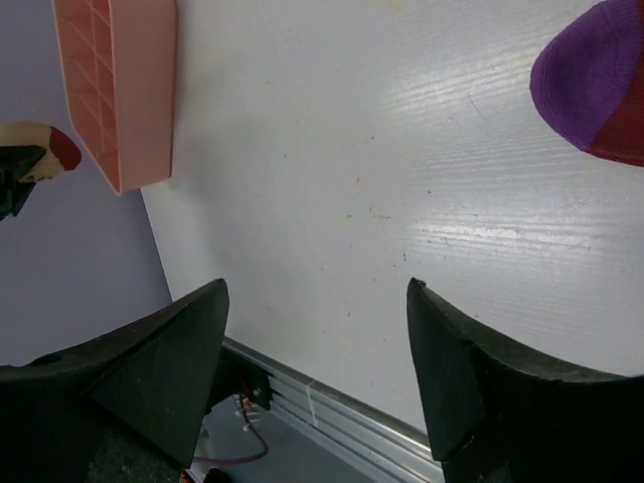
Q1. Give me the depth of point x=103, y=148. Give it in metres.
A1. 0.650

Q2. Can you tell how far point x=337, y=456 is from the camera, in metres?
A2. 0.517

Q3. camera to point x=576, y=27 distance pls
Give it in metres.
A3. 0.186

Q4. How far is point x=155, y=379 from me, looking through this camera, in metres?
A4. 0.088

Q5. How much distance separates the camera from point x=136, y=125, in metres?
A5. 0.543

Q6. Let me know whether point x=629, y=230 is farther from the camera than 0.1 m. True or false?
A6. True

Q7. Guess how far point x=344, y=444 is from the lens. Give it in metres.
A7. 0.493

